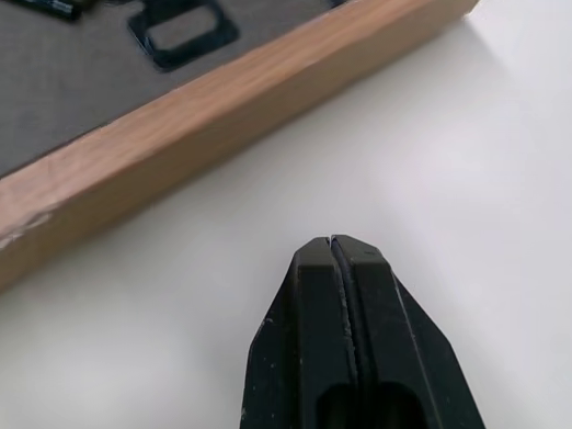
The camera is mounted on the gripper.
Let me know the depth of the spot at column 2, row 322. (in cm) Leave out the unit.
9.4
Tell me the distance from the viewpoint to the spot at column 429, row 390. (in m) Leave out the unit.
0.058
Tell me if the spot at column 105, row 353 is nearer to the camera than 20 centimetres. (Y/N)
Y
